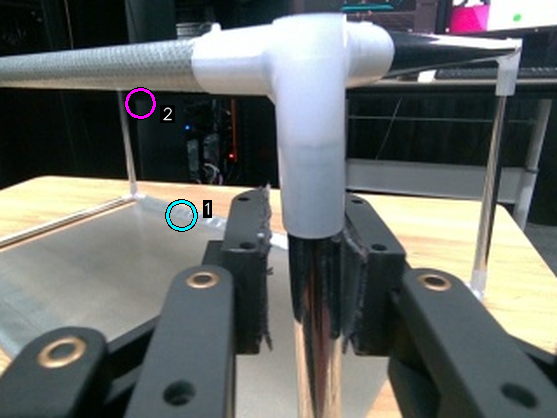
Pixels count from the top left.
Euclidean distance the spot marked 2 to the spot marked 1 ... 1.12 metres.
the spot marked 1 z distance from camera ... 0.52 metres.
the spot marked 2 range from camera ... 1.47 metres.
